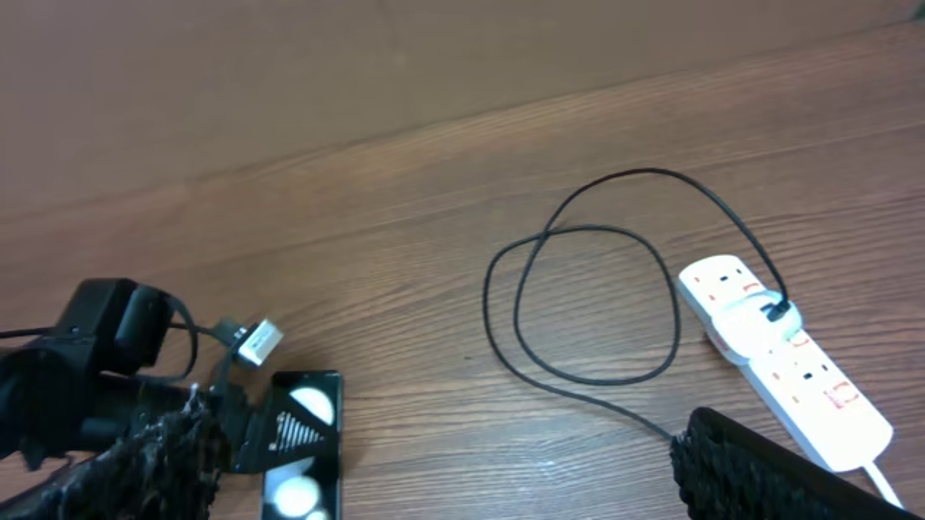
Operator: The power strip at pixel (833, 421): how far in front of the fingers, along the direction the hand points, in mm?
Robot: 221 mm
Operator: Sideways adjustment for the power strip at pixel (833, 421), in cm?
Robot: Right by 30.5 cm
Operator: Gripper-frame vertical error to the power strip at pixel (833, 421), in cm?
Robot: Down by 20.8 cm
